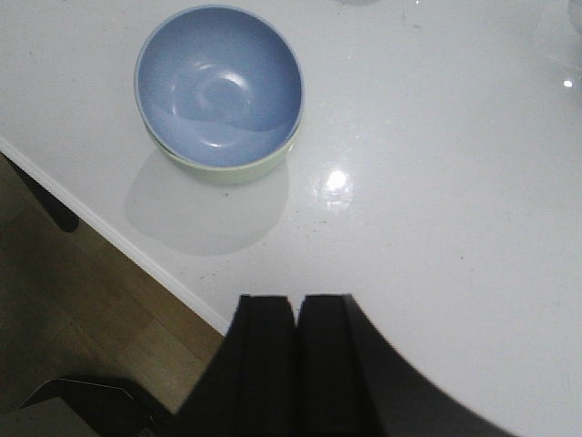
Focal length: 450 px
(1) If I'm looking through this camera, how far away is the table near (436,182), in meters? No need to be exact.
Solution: 0.42
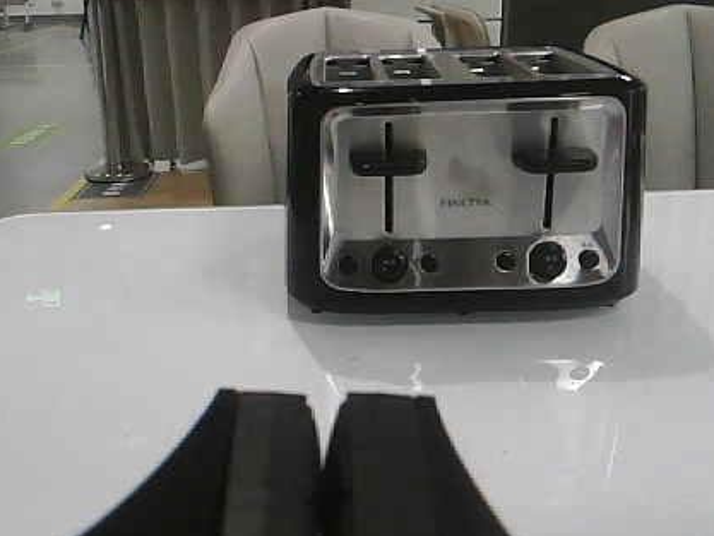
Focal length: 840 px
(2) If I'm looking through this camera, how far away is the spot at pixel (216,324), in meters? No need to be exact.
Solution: 0.64
